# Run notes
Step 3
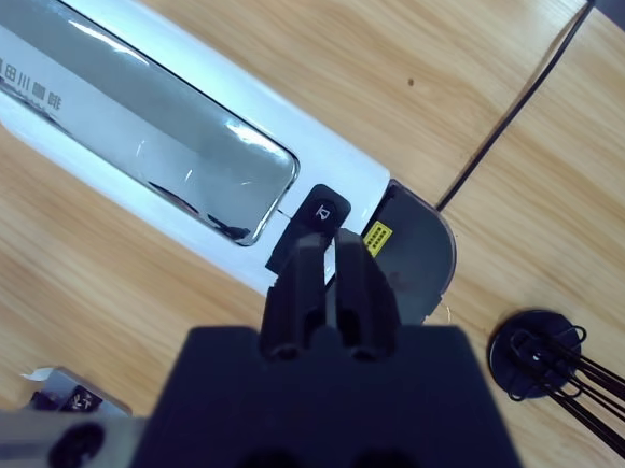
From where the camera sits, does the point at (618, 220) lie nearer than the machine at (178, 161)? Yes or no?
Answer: no
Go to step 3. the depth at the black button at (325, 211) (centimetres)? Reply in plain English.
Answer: The black button at (325, 211) is at a depth of 14.8cm.
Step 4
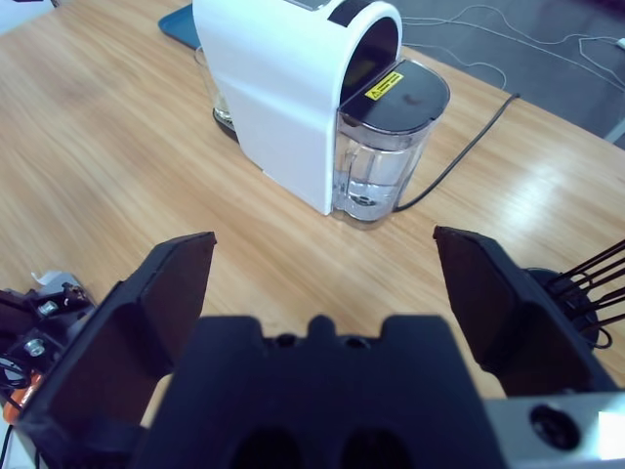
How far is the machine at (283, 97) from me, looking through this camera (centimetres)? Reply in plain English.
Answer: Along the camera's viewing axis, the machine at (283, 97) is 28.2cm out.
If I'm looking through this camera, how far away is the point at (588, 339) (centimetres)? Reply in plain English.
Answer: The distance from the camera to the point at (588, 339) comes out to 31.5cm.
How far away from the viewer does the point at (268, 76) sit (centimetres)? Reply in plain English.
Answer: From the viewpoint of this photo, the point at (268, 76) is 27.8cm away.
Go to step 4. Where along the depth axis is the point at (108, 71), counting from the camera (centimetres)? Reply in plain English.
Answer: The depth of the point at (108, 71) is 54.8cm.
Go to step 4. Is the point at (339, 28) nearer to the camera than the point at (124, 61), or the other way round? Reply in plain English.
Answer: When the point at (124, 61) and the point at (339, 28) are compared by distance to the camera, the closer is the point at (339, 28).
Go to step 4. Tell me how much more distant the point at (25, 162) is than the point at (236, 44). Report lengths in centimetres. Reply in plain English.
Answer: The camera's distance to the point at (25, 162) is greater than its distance to the point at (236, 44) by 16.5cm.
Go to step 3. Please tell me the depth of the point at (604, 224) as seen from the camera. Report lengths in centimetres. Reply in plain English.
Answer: The camera sees the point at (604, 224) at a depth of 35.4cm.
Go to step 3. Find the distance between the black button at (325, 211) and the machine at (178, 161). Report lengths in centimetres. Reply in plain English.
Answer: The distance separating the black button at (325, 211) and the machine at (178, 161) is roughly 7.2cm.
